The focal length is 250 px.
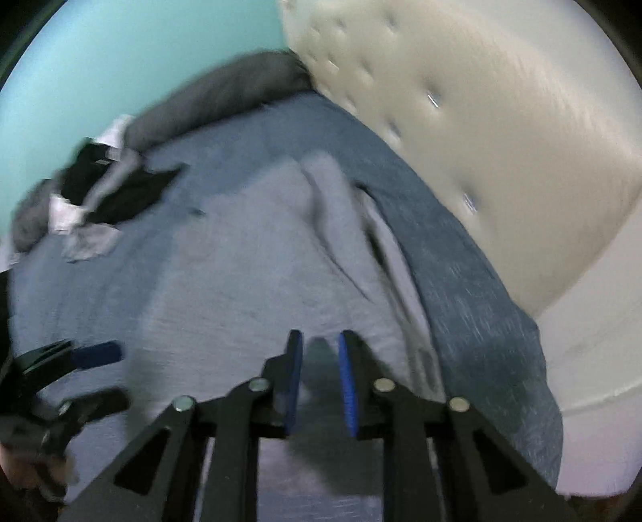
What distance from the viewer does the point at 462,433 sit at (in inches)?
1.93

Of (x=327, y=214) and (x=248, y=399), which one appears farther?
(x=327, y=214)

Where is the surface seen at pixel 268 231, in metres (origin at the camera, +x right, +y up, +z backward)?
(-0.040, 0.035, -0.192)

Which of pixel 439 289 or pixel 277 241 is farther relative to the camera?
pixel 439 289

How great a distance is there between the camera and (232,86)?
579mm

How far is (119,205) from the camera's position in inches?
18.00

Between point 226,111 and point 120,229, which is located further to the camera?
point 226,111

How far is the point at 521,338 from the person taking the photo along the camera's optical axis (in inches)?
6.86

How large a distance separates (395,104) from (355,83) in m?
0.158

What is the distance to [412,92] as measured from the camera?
0.806ft

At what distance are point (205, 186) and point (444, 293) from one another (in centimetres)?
49.1

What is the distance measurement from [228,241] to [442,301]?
211 mm

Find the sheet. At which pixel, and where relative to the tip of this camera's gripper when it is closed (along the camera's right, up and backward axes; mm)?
(462,281), offset (148, 30, -95)

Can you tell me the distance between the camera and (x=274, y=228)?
190 millimetres

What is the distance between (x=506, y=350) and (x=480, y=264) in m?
0.099

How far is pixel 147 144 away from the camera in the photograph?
2.076 ft

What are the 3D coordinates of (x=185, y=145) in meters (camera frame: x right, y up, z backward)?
(-0.439, 0.431, -0.648)

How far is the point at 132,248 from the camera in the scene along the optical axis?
413 mm
